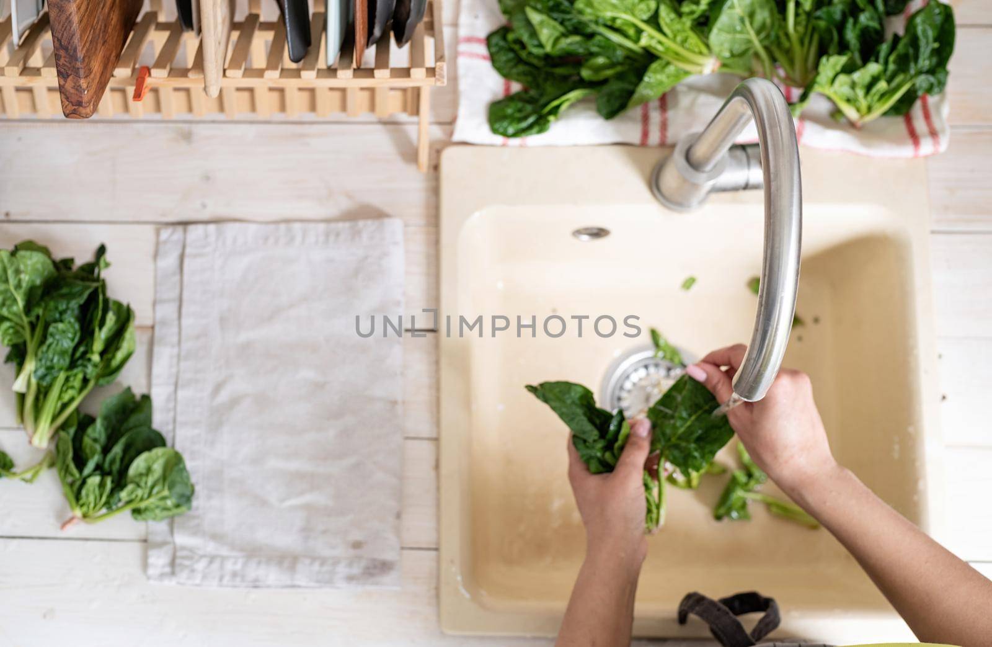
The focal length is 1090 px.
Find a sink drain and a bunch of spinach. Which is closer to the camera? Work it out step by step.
Sink drain: pixel (638, 380), depth: about 118.1 cm
Bunch of spinach: pixel (668, 440), depth: about 103.6 cm
Depths: 103.6 < 118.1
Answer: bunch of spinach
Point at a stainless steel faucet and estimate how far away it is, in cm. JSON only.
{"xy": [782, 213], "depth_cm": 77.1}
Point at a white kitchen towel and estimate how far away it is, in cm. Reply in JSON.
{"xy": [281, 404], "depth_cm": 108.8}
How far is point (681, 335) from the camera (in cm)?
119.6
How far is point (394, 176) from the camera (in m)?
1.132
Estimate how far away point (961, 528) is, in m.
1.088
